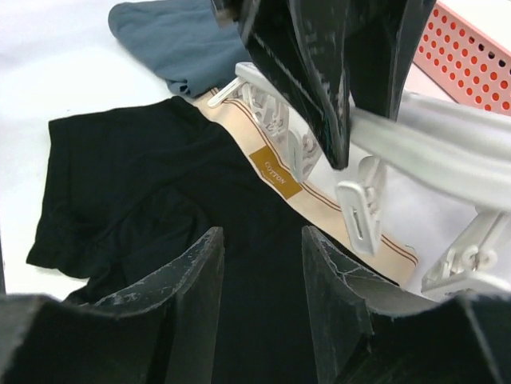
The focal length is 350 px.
### If this photo were rotated 90 degrees counterclockwise, would the waistband @ (304, 192) be below or above the underwear @ (128, 184)?
above

### Starting at the middle of the photo, does the path to the underwear @ (128, 184) head towards or away from the right border?
away from

